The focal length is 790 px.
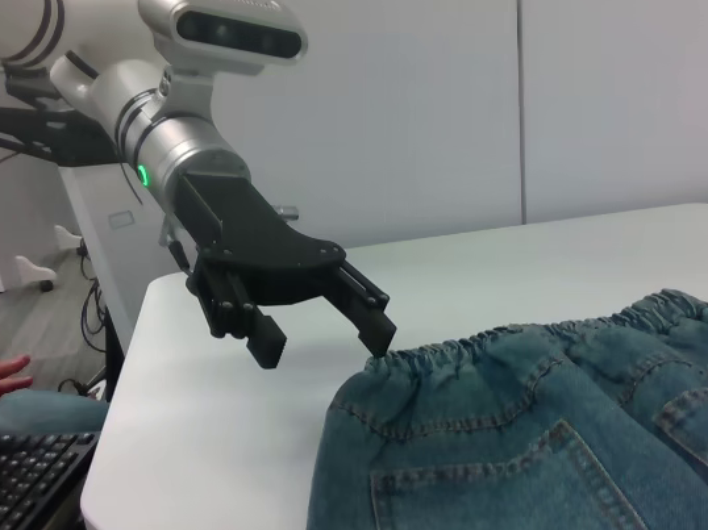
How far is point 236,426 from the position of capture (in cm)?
49.5

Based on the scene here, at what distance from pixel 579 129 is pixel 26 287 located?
2.750 meters

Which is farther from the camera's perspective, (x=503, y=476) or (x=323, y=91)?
(x=323, y=91)

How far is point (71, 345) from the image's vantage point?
250.6cm

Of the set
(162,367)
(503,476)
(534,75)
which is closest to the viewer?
(503,476)

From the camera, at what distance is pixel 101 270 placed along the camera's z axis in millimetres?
1556

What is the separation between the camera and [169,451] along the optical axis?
0.474m

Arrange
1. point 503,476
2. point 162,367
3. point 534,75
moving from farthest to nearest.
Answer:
point 534,75
point 162,367
point 503,476

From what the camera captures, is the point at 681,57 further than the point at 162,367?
Yes

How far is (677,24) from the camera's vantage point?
763 millimetres

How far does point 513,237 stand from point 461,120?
125 mm

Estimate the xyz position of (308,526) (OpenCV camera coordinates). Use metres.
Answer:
(-0.020, 0.118, 0.358)

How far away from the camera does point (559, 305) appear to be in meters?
0.615

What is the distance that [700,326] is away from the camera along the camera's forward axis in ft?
1.606

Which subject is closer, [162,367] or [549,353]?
[549,353]

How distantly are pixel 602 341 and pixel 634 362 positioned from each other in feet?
0.095

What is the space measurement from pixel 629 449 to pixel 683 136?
52.5cm

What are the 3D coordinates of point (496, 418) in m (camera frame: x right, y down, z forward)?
(0.079, 0.086, 0.442)

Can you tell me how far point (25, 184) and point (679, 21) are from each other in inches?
113.00

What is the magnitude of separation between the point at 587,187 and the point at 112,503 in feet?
1.867

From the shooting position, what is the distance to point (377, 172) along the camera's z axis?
78.6 centimetres

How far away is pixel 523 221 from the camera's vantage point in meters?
0.819

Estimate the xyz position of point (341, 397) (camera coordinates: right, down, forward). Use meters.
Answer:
(-0.007, 0.076, 0.451)
